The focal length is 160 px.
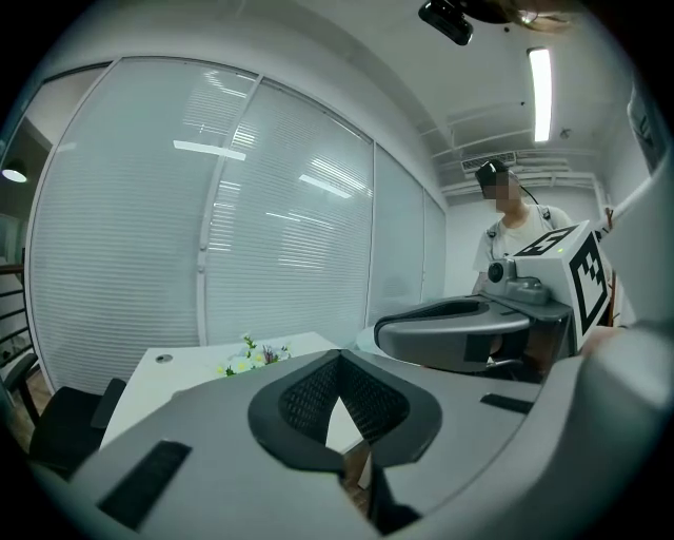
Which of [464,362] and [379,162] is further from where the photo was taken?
[379,162]

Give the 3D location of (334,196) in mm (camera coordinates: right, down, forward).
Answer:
(-18, -503, 1015)

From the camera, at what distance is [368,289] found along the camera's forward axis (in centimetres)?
124.2

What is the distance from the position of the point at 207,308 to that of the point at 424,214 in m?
2.41

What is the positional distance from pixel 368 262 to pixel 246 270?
86.5cm

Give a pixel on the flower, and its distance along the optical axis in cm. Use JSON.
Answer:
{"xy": [254, 358], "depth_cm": 26.8}

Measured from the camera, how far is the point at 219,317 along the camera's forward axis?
648mm

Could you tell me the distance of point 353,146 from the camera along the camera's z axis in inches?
43.32

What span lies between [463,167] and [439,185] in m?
0.56

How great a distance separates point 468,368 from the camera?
6.9 cm

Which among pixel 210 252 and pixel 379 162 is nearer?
pixel 210 252

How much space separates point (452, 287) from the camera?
2.48 m

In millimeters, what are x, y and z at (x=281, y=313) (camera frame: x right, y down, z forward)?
(-309, 238, 845)

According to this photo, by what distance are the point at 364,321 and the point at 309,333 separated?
1.836ft

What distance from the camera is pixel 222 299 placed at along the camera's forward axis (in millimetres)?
657

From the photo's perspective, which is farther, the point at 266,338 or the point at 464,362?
the point at 266,338

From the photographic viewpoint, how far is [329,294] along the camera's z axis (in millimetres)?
1033

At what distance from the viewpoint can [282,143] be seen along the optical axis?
77.1 cm
